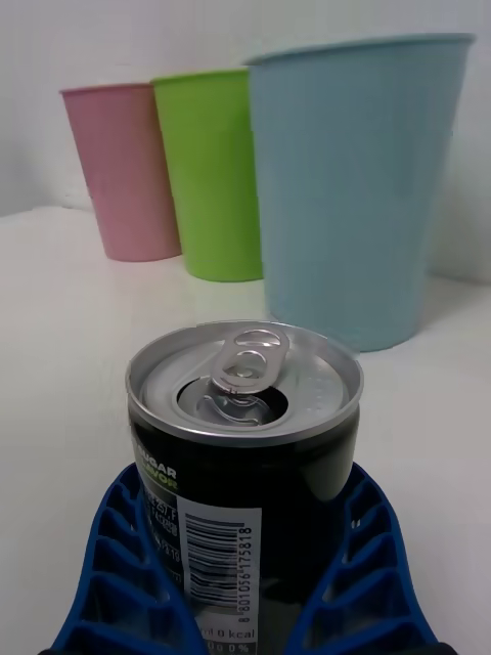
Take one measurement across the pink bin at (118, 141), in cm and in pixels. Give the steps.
Real span ~ 22.0 cm
Edge pixels: (106, 86), (138, 260)
Apparent span = sqrt((138 - 106)**2 + (260 - 86)**2) = 177 px
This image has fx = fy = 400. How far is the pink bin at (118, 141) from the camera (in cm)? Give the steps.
Depth = focal length * real span / apparent span = 400 * 22.0 / 177 = 49.7 cm
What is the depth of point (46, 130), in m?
0.85
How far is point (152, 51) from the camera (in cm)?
59.0
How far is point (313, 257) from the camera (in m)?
0.32
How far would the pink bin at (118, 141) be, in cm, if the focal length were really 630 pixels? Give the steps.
Depth = focal length * real span / apparent span = 630 * 22.0 / 177 = 78.3 cm
